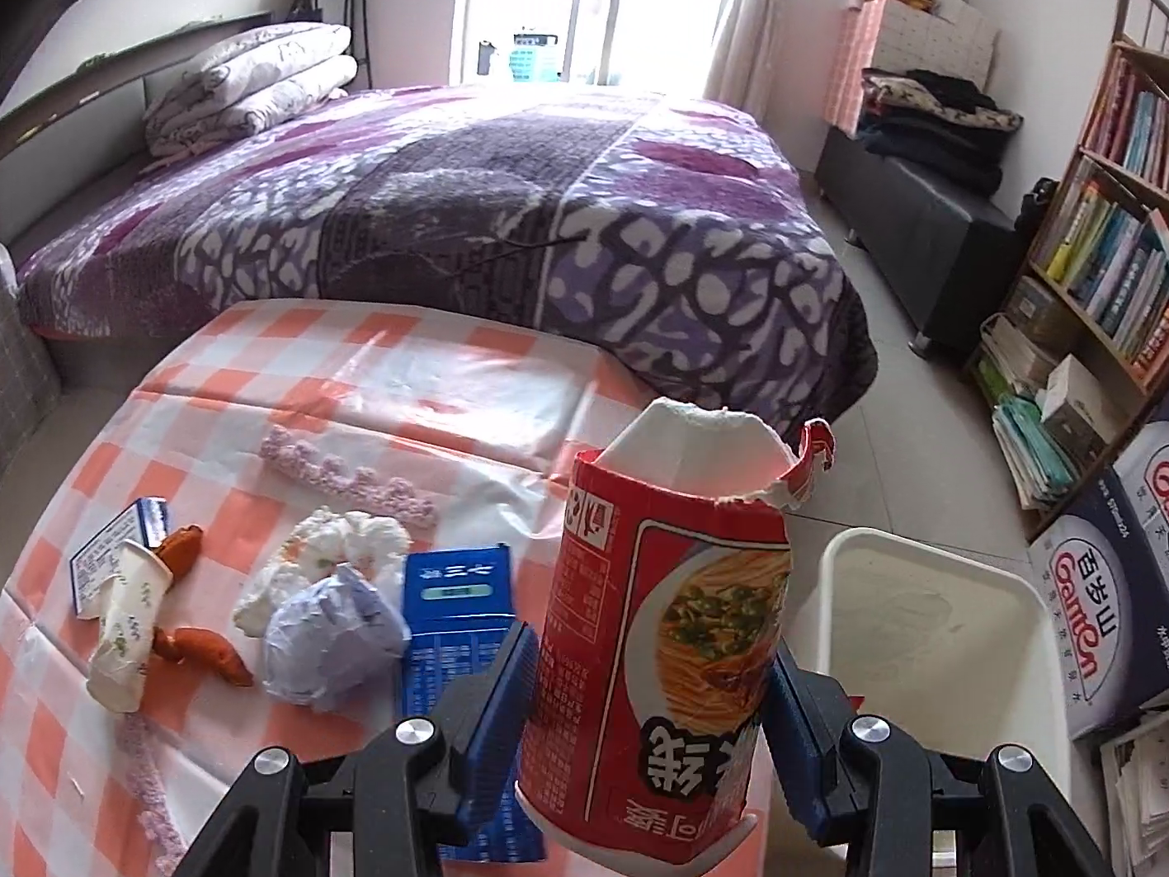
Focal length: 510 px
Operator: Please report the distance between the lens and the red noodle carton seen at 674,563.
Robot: About 8.3 cm.
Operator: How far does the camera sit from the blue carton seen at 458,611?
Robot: About 21.6 cm.
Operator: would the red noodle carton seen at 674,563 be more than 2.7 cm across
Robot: Yes.
